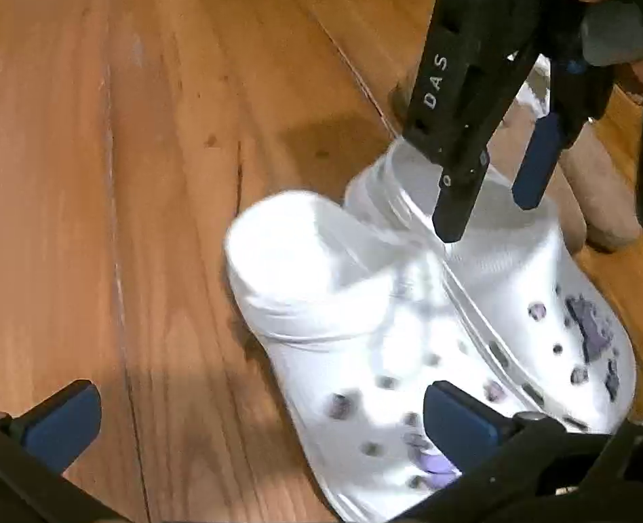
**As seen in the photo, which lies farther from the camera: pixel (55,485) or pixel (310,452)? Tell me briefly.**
pixel (310,452)

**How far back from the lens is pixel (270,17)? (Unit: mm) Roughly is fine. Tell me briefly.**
Looks like 598 millimeters.

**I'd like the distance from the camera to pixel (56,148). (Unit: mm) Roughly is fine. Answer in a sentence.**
It's about 422 millimeters away.

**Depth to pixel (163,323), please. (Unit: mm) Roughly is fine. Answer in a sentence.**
Pixel (163,323) sits about 331 millimeters away.

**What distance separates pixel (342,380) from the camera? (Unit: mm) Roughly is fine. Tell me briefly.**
Approximately 293 millimeters.

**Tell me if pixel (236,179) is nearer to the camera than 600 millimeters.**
Yep.

